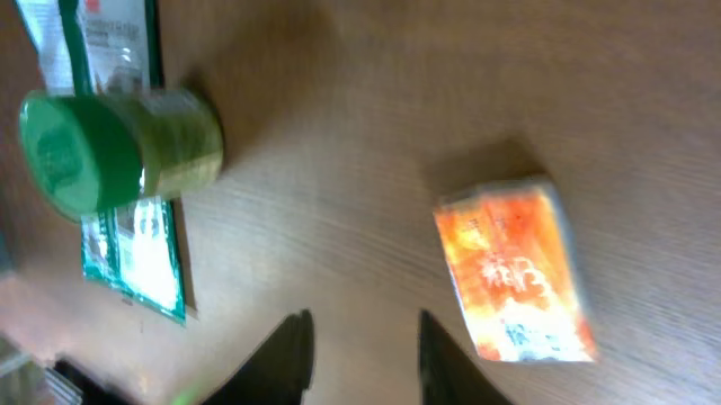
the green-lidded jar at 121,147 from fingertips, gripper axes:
left 11.7 centimetres, up 2.1 centimetres, forward 10.1 centimetres
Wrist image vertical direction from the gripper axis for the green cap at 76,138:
up
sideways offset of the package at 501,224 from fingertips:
right 5.8 centimetres
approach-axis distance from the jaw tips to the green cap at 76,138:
9.1 centimetres
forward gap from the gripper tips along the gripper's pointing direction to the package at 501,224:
5.8 centimetres
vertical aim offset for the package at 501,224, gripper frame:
up 0.2 centimetres
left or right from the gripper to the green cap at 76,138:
left
